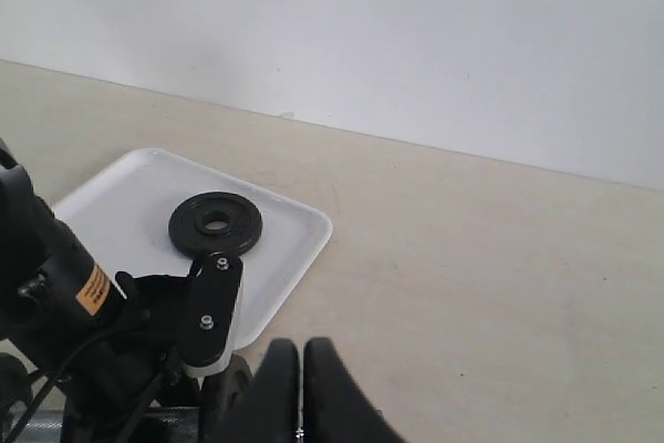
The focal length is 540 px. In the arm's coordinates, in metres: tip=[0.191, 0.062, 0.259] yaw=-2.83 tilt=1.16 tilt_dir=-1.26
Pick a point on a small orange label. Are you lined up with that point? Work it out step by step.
Small orange label: pixel (92, 296)
Where the gripper would land if lowered straight down: below the image
Error right in the image ≈ -0.103 m
Error up in the image ≈ 0.110 m
Image right, in the arm's axes = (cos(yaw), sin(yaw)) = (cos(-2.83), sin(-2.83)) = (-0.952, -0.307)
Image up, in the arm's axes = (-sin(yaw), cos(yaw)) = (0.307, -0.952)
Move = error right * image right + error up * image up = -0.103 * (-0.952, -0.307) + 0.110 * (0.307, -0.952) = (0.132, -0.073) m
Target = tip + move = (0.191, 0.062) + (0.132, -0.073) = (0.323, -0.011) m
Distance to move = sqrt(0.132^2 + (-0.073)^2) = 0.151 m
Lined up (within 0.02 m)? 0.151 >= 0.02, so no
